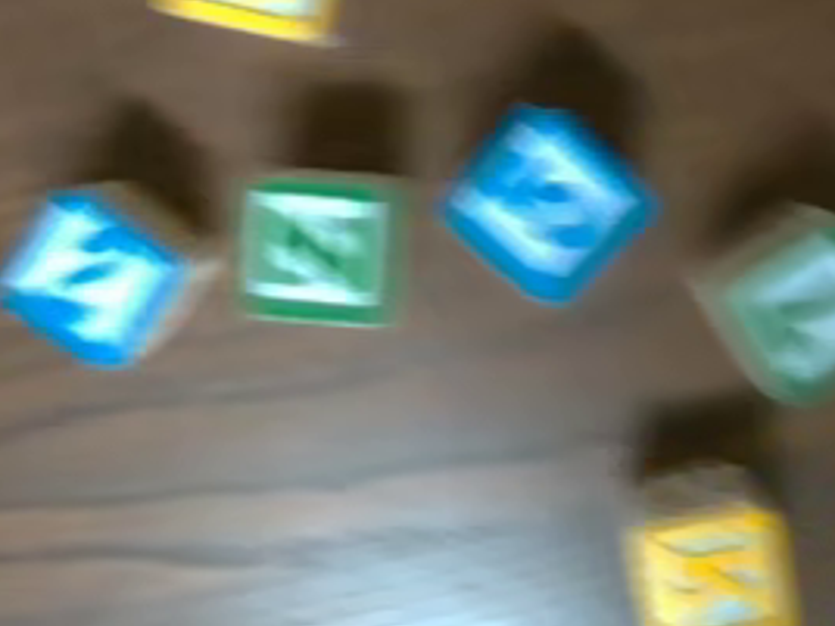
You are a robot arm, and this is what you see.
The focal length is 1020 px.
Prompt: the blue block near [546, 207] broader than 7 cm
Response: nope

